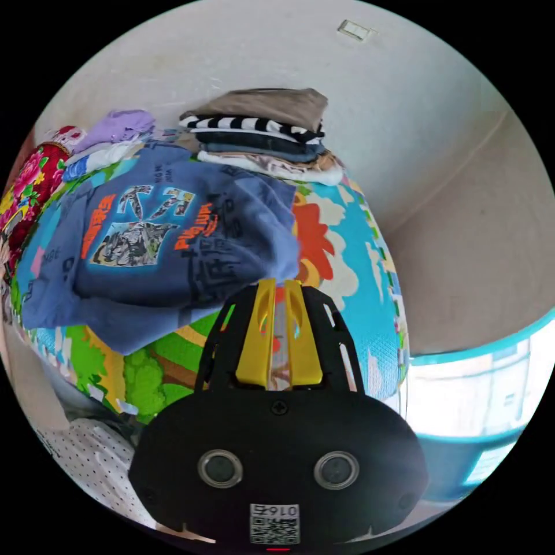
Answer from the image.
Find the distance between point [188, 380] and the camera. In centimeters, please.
Point [188, 380] sits about 20.6 cm away.
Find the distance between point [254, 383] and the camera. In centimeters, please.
Point [254, 383] sits about 5.8 cm away.
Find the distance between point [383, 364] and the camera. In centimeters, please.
Point [383, 364] sits about 29.8 cm away.
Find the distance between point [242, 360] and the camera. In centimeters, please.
Point [242, 360] sits about 6.5 cm away.
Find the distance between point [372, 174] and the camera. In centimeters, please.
Point [372, 174] sits about 84.2 cm away.
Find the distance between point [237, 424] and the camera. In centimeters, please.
Point [237, 424] sits about 3.9 cm away.
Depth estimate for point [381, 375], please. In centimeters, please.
I'd estimate 28.6 cm.
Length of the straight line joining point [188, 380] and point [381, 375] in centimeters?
Around 38.5 cm, point to point.
